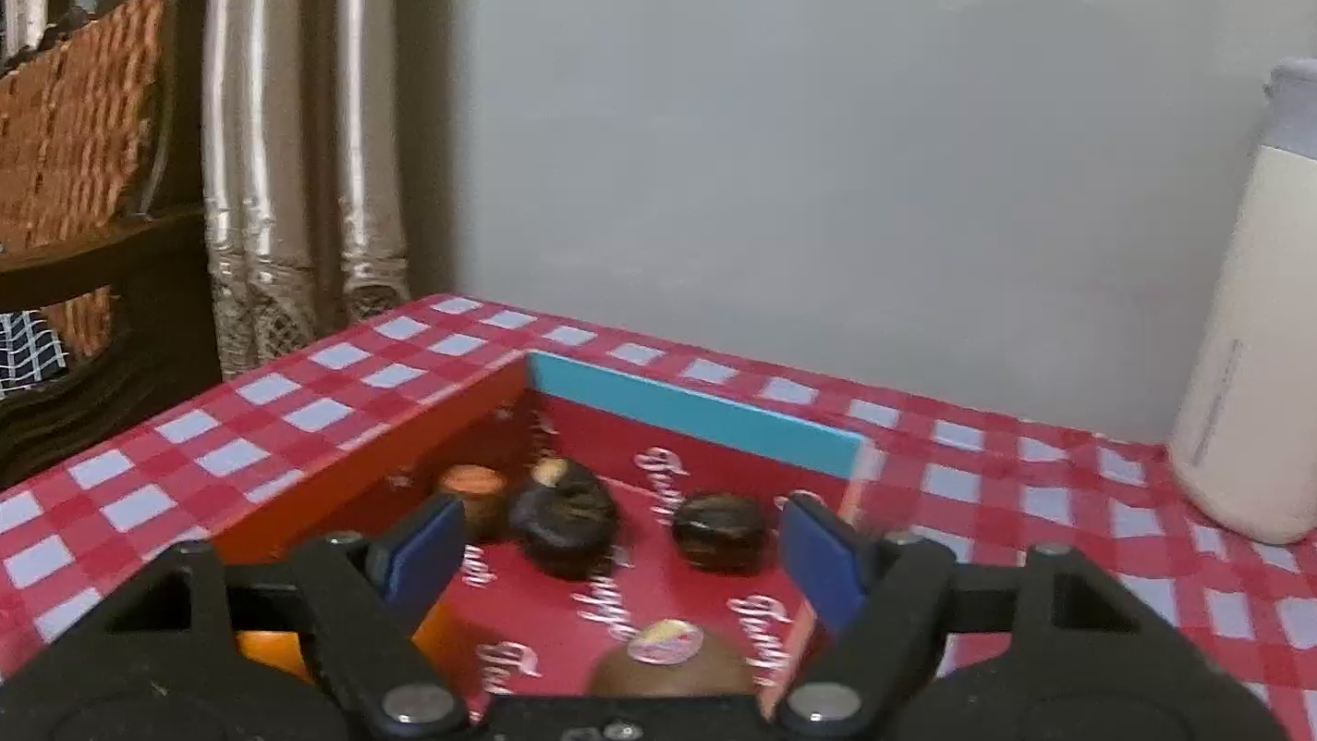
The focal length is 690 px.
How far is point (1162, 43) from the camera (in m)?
0.314
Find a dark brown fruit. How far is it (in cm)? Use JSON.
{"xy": [722, 532], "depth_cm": 26.1}
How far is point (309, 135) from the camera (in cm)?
54.4
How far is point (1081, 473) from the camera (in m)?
0.332
